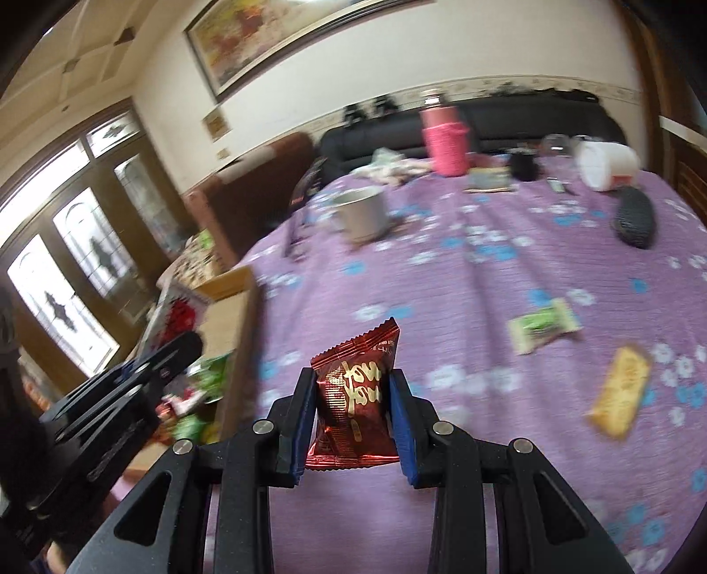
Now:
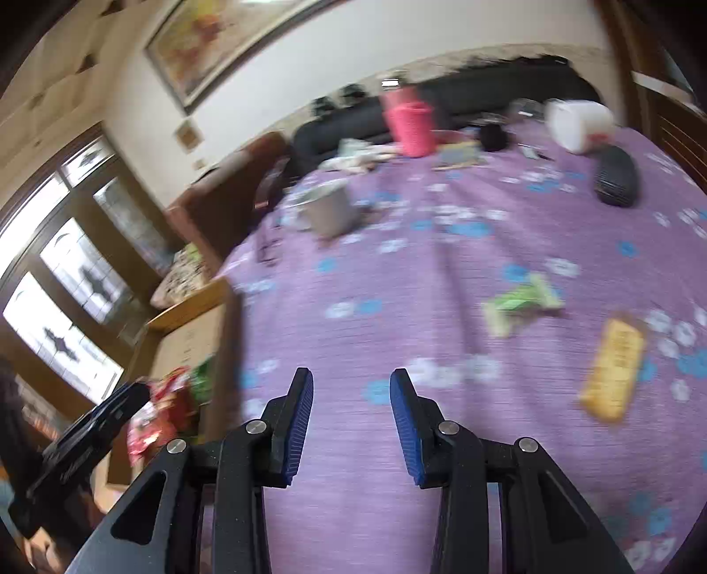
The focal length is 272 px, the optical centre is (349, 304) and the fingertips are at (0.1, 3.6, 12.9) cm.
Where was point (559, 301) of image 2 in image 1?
[578, 326]
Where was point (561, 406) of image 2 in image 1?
[573, 420]
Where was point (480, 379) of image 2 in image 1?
[503, 390]
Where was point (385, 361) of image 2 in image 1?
[415, 365]
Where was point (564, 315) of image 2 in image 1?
[580, 339]
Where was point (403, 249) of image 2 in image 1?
[433, 262]
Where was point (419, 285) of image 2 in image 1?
[448, 297]
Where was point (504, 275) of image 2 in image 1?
[528, 298]
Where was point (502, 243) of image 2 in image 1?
[526, 268]
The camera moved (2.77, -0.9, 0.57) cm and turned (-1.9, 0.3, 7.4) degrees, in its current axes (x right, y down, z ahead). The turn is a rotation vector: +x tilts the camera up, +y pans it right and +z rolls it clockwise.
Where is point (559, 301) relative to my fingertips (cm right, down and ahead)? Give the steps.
Same point in image 1: (578, 326)
Lens distortion: too large to triangulate
Depth: about 16.4 cm
Right of the camera: about 16.4 cm
Down from the camera: about -0.3 cm
Offset = (right, down, depth) - fingertips = (16.4, -0.3, 16.4) - (0.1, 3.6, 12.9) = (16.3, -3.9, 3.5) cm
Would closing now pinch that exact spot? no
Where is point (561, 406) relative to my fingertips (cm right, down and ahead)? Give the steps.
Same point in image 1: (573, 420)
Lens distortion: too large to triangulate
Depth: about 12.1 cm
Right of the camera: about 13.2 cm
Down from the camera: about 6.3 cm
Offset = (right, down, depth) - fingertips = (13.2, 6.3, 12.1) - (0.1, 3.6, 12.9) = (13.1, 2.7, -0.8) cm
Would closing now pinch that exact spot? no
